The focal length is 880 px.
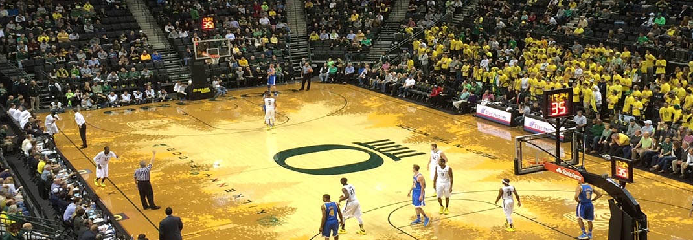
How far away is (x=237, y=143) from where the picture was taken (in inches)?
1085

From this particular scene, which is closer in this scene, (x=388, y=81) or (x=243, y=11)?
(x=388, y=81)

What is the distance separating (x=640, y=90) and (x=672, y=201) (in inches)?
324

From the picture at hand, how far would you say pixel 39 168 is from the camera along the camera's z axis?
21.1m

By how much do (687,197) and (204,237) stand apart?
1096cm

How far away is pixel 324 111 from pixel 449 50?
7395mm

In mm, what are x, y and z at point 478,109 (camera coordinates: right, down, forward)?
(4532, -357, 30191)

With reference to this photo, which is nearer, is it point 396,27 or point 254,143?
point 254,143

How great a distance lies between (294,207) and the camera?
20.3m

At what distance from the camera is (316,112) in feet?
107

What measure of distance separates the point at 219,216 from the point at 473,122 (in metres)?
12.3

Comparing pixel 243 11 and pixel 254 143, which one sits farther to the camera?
pixel 243 11

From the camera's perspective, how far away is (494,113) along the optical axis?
1154 inches

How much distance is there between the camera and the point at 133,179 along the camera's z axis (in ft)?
76.2

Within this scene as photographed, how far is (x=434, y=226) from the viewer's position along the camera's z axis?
61.0 feet

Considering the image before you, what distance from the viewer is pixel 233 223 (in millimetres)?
19205

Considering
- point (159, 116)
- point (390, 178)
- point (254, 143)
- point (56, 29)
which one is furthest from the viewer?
point (56, 29)

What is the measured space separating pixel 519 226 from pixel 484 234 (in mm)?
887

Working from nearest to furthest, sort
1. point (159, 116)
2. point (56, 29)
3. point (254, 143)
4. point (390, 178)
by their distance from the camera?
point (390, 178) < point (254, 143) < point (159, 116) < point (56, 29)

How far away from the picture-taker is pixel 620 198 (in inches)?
537

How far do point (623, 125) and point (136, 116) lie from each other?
17.7 m

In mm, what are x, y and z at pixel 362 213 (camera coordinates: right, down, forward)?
(357, 2092, 19711)

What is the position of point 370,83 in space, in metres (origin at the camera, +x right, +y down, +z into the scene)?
(1.01, -1.54, 37.55)
